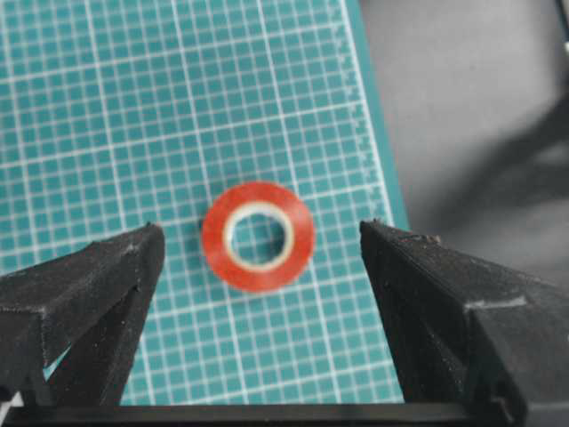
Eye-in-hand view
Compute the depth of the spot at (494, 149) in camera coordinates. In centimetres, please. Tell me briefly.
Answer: About 33.9 centimetres.
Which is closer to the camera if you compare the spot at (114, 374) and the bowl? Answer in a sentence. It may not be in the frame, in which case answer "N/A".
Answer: N/A
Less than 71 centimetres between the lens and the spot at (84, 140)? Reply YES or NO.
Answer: YES.
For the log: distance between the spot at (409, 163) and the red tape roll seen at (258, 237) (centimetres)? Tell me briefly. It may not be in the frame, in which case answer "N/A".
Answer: Close to 10.0 centimetres.
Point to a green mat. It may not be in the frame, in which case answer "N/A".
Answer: (107, 107)
